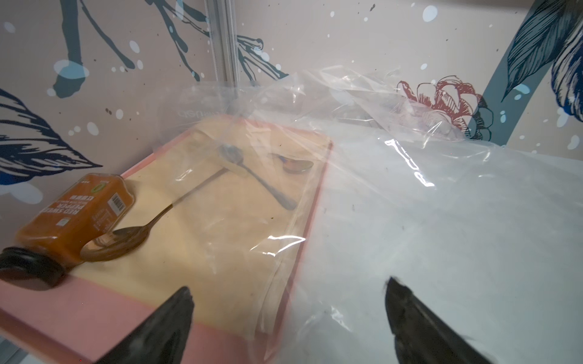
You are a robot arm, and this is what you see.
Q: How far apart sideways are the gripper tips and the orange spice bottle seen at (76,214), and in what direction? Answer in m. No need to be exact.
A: left: 0.21 metres
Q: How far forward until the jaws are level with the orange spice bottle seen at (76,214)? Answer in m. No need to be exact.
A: 0.10 metres
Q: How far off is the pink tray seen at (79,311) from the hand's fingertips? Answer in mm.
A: 195 millimetres
